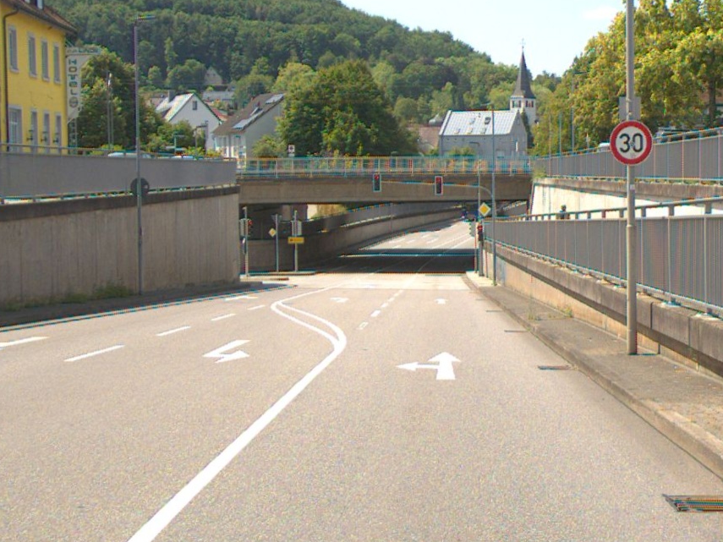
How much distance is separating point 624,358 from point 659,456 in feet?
26.0

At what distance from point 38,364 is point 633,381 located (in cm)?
851

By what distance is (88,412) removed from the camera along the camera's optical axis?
13.3 m

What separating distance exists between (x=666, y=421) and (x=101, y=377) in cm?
769

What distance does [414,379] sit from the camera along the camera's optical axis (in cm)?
1672

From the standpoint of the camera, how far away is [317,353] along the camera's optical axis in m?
21.2

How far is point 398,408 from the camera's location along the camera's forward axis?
44.5 ft

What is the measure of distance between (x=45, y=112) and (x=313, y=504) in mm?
58946

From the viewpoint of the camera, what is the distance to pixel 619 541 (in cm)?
731

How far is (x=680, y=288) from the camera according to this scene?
17354 millimetres

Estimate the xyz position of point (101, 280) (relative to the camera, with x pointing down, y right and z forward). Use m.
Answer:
(0.24, -7.34, 40.09)

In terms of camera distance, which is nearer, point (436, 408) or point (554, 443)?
point (554, 443)

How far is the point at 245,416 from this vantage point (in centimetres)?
1276

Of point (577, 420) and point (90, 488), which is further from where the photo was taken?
point (577, 420)

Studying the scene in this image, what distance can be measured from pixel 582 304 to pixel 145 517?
21.3 m

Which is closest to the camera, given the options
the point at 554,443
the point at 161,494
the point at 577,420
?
the point at 161,494

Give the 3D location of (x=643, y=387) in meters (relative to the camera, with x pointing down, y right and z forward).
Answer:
(1.17, 2.95, 14.10)

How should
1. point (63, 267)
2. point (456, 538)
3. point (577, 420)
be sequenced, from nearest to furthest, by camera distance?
point (456, 538) < point (577, 420) < point (63, 267)

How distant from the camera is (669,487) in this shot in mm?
8847

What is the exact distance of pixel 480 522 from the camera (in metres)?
7.78

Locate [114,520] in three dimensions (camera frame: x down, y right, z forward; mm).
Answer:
(1355, -1392, 8035)

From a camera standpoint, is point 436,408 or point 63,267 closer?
point 436,408

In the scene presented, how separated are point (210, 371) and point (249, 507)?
955 centimetres
